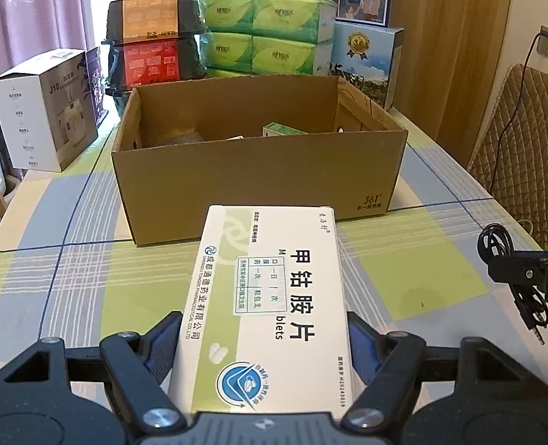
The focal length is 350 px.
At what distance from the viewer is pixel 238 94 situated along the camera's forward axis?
0.520 metres

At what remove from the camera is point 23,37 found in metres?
1.069

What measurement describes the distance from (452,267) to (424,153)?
303 mm

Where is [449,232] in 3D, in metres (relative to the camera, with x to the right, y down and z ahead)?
(0.249, 0.013, 0.451)

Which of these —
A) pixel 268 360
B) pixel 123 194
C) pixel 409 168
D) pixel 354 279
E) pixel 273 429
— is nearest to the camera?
pixel 273 429

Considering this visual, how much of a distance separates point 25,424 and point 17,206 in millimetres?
535

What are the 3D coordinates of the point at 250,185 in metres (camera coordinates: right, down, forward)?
(-0.025, -0.041, 0.383)

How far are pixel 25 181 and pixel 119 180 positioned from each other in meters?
0.314

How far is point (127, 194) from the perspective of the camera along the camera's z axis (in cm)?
35.0

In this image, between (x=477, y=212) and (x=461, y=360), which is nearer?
(x=461, y=360)

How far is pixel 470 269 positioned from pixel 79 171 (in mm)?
611

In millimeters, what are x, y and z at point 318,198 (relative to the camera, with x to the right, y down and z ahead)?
(54, -29, 420)

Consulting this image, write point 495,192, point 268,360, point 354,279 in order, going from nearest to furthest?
1. point 268,360
2. point 354,279
3. point 495,192

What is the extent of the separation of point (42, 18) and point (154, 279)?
146.5 cm

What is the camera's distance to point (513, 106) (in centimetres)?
80.9

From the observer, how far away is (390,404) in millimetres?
64

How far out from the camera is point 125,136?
36.8 centimetres

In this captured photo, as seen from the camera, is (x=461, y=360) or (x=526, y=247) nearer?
(x=461, y=360)

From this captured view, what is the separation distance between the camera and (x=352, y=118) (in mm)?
518

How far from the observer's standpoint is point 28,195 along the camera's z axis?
465 mm

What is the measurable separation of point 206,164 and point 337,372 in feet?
0.903

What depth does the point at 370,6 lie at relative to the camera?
0.607 m

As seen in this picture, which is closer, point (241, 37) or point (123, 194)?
point (123, 194)
